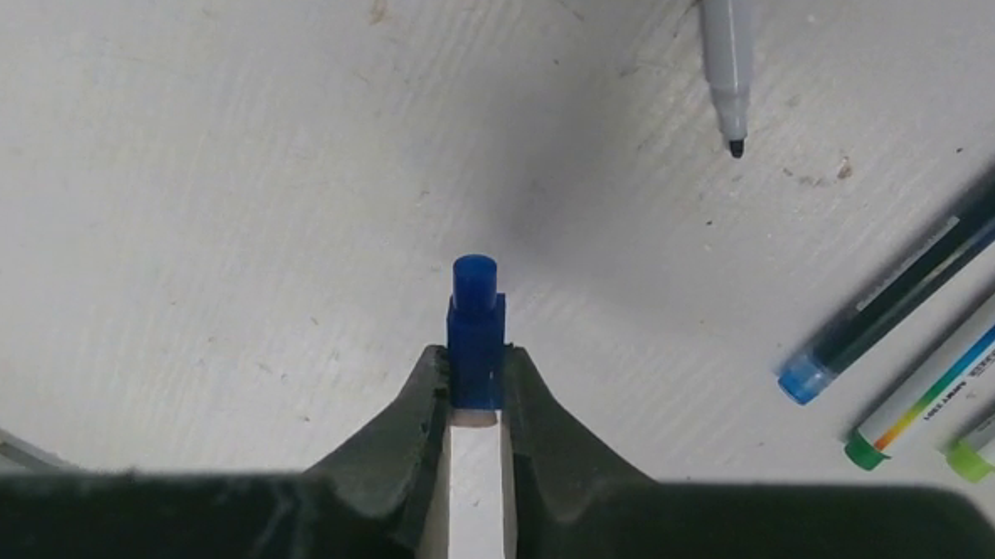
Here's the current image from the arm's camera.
### In this gripper-camera shot, is the slim white pen at pixel x=731, y=42 positioned more than 6cm from the fingertips, measured point to point?
A) Yes B) No
A

### Horizontally, is the gripper on the left of the blue cap at pixel x=803, y=379?
A) No B) Yes
B

### On screen, relative to the slim white pen at pixel x=731, y=42, is the blue cap at pixel x=803, y=379 up or down?
A) down B) up
A

